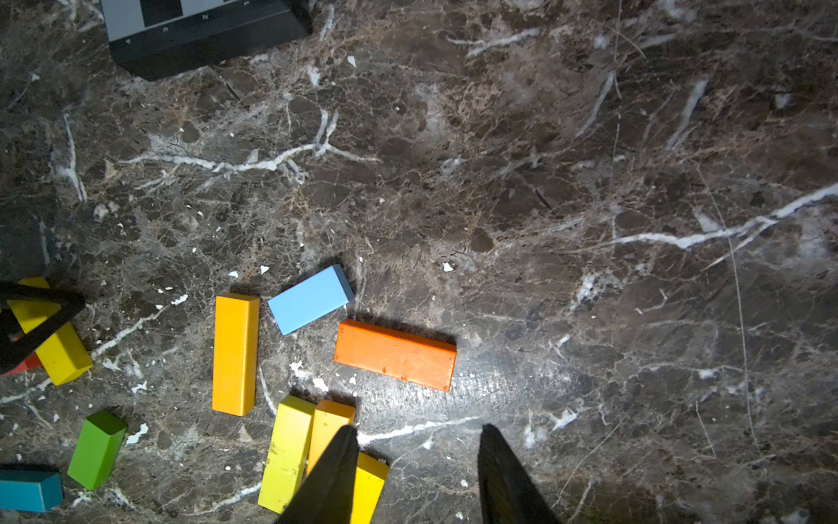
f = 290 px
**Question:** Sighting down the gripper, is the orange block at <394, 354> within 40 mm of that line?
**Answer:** No.

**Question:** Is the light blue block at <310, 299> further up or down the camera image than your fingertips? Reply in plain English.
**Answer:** The light blue block at <310, 299> is further up in the camera image.

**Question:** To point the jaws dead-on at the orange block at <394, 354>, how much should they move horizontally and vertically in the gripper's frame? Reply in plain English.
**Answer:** To line the gripper up with the orange block at <394, 354> in its own frame, it should move 16 mm to the left and 59 mm down.

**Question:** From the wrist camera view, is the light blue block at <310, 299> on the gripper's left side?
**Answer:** Yes.

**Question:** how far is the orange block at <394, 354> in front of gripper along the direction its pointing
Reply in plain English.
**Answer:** Something like 101 mm.

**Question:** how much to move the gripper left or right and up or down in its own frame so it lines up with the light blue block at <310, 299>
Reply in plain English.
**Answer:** Shift 79 mm to the left and 29 mm down.

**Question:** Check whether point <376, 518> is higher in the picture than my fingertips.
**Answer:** No.

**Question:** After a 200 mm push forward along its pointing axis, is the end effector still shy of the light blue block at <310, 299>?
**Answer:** No.

